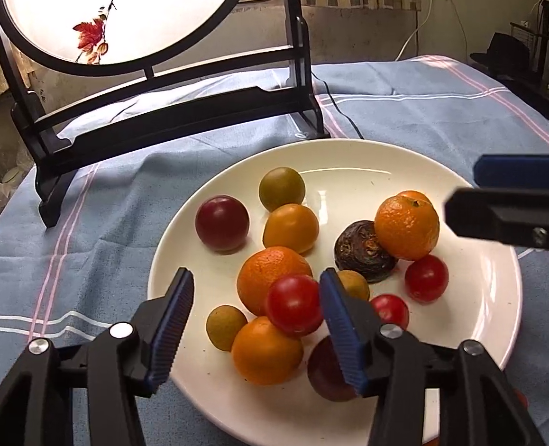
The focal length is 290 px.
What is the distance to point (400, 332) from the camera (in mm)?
78

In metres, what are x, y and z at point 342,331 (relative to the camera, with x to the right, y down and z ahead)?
(0.023, 0.037, 0.091)

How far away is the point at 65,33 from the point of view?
0.194 m

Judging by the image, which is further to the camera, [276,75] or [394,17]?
[394,17]

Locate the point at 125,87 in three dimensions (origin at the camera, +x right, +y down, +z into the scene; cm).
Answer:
(-16.2, -14.7, 26.4)

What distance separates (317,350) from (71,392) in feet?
0.369

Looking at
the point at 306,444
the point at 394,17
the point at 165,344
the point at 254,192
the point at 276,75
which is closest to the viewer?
the point at 165,344

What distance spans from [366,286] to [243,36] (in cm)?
94.7

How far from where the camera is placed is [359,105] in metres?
0.385

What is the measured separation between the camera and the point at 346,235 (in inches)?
7.47

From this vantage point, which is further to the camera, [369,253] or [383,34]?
[383,34]

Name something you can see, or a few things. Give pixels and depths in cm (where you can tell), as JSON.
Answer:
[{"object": "white plate", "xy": [484, 337]}, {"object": "red tomato", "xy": [294, 304], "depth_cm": 13.0}, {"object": "orange", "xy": [269, 275]}]

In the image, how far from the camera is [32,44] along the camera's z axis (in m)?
0.180

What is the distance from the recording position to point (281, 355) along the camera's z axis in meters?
0.134

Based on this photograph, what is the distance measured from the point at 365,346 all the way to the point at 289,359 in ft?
0.233

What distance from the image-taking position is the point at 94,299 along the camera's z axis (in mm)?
191

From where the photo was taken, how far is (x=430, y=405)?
11.5cm

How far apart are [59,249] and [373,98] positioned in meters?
0.462
